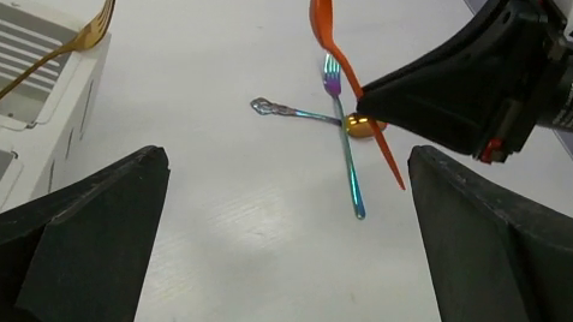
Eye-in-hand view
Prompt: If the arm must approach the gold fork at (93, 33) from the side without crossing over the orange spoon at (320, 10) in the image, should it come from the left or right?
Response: Left

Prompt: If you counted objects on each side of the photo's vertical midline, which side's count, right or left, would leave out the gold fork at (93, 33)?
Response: Right

